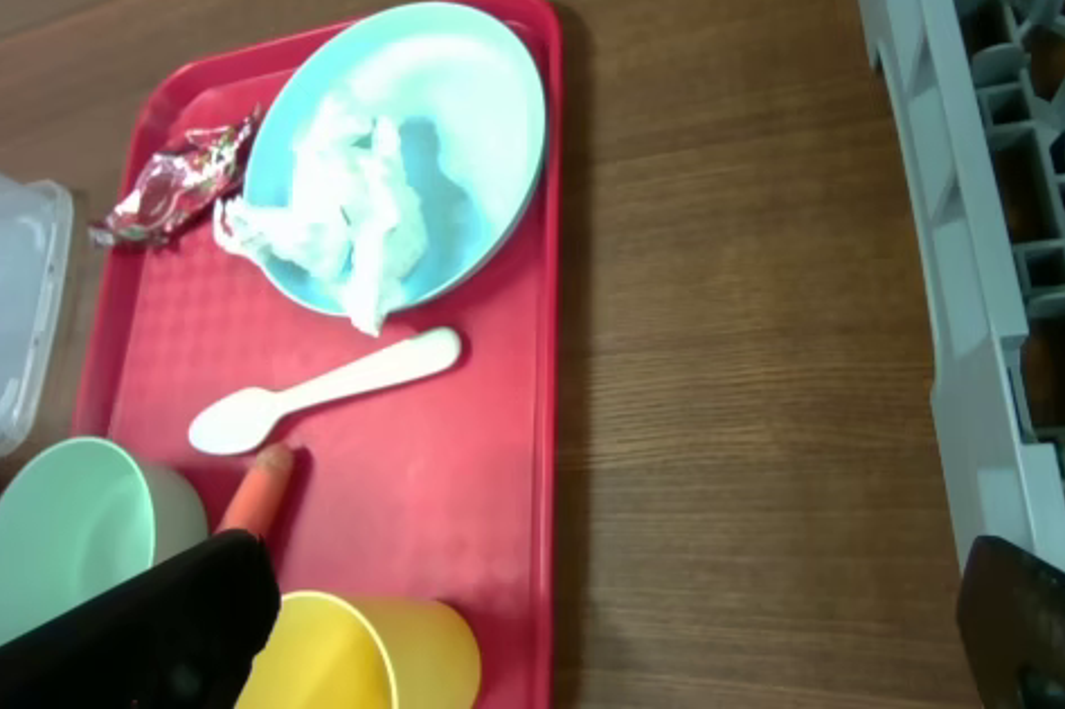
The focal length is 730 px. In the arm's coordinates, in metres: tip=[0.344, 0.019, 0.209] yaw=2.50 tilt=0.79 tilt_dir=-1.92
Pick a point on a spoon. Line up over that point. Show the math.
Spoon: at (228, 428)
Spot straight below the gripper: (766, 552)
Offset right in the picture: about -0.272 m
Offset up in the picture: about 0.058 m
Picture right, in the arm's axes = (cos(yaw), sin(yaw)) = (cos(2.50), sin(2.50)) = (-0.801, 0.598)
Picture up, in the arm's axes = (-sin(yaw), cos(yaw)) = (-0.598, -0.801)
Move = offset right * picture right + offset up * picture up = -0.272 * (-0.801, 0.598) + 0.058 * (-0.598, -0.801) = (0.183, -0.209) m
New position = tip + move = (0.344, 0.019) + (0.183, -0.209) = (0.527, -0.190) m
Length of the move = sqrt(0.183^2 + (-0.209)^2) = 0.278 m
Already lined up (within 0.02 m)? 0.278 >= 0.02, so no
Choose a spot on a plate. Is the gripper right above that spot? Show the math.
Plate: at (433, 66)
Spot straight below the gripper: (766, 552)
Offset right in the picture: about -0.171 m
Offset up in the picture: about 0.262 m
Picture right, in the arm's axes = (cos(yaw), sin(yaw)) = (cos(2.50), sin(2.50)) = (-0.801, 0.598)
Picture up, in the arm's axes = (-sin(yaw), cos(yaw)) = (-0.598, -0.801)
Move = offset right * picture right + offset up * picture up = -0.171 * (-0.801, 0.598) + 0.262 * (-0.598, -0.801) = (-0.020, -0.312) m
New position = tip + move = (0.344, 0.019) + (-0.020, -0.312) = (0.324, -0.293) m
Length of the move = sqrt((-0.020)^2 + (-0.312)^2) = 0.313 m
Lined up (within 0.02 m)? 0.313 >= 0.02, so no
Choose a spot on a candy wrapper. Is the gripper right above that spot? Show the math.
Candy wrapper: at (190, 176)
Spot straight below the gripper: (766, 552)
Offset right in the picture: about -0.332 m
Offset up in the picture: about 0.214 m
Picture right, in the arm's axes = (cos(yaw), sin(yaw)) = (cos(2.50), sin(2.50)) = (-0.801, 0.598)
Picture up, in the arm's axes = (-sin(yaw), cos(yaw)) = (-0.598, -0.801)
Move = offset right * picture right + offset up * picture up = -0.332 * (-0.801, 0.598) + 0.214 * (-0.598, -0.801) = (0.138, -0.370) m
New position = tip + move = (0.344, 0.019) + (0.138, -0.370) = (0.482, -0.351) m
Length of the move = sqrt(0.138^2 + (-0.370)^2) = 0.395 m
Lined up (within 0.02 m)? 0.395 >= 0.02, so no
